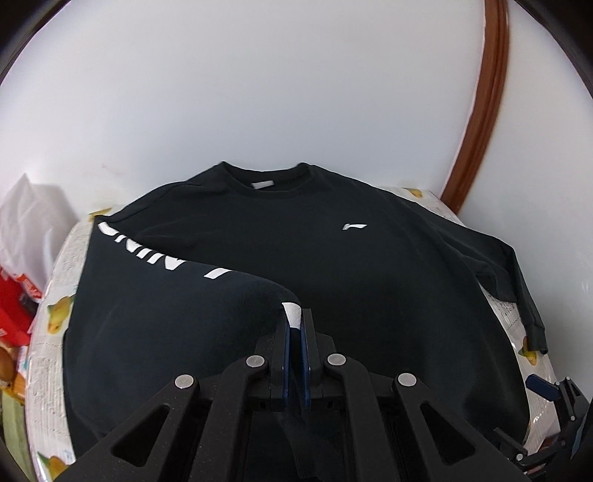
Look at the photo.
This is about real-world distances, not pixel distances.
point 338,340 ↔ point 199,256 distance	0.188 meters
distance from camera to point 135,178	0.335 meters
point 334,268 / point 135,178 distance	0.387 meters
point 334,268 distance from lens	0.275 meters
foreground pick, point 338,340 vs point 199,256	point 338,340
